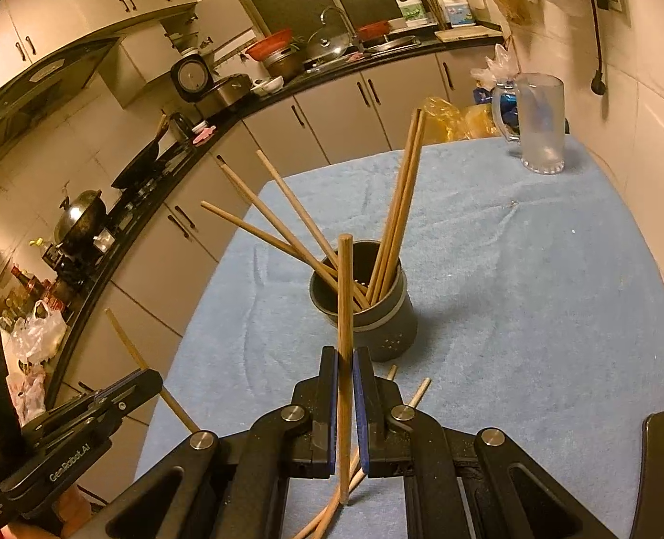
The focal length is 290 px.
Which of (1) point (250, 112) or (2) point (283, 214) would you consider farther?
(1) point (250, 112)

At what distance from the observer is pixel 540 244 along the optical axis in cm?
29.0

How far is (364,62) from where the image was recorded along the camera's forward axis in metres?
1.107

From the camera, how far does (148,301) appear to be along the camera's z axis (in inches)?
36.10

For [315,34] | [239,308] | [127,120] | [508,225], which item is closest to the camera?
[508,225]

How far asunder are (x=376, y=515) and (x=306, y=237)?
397mm

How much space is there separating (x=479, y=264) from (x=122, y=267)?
3.407ft

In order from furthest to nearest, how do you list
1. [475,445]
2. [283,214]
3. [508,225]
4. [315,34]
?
[315,34], [283,214], [508,225], [475,445]

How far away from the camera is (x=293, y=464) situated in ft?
0.207

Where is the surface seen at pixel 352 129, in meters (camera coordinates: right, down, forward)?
(0.105, -0.733, 1.409)

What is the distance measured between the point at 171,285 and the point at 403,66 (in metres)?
1.373

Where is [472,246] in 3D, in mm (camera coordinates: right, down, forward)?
(173, -30, 333)

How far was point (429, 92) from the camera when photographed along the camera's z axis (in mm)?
1147

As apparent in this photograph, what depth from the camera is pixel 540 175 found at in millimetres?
353

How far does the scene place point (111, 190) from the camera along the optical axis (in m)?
1.197

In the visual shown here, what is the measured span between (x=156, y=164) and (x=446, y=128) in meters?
1.277

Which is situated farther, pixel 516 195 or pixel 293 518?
pixel 516 195

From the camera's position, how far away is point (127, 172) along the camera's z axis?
1.056 metres

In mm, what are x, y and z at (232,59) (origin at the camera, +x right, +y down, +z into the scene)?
(-706, -1476, 1579)

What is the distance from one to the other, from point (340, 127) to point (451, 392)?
4.781ft

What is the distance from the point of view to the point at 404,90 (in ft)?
3.848

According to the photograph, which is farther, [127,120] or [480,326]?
[127,120]

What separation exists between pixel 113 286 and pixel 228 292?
0.655 meters
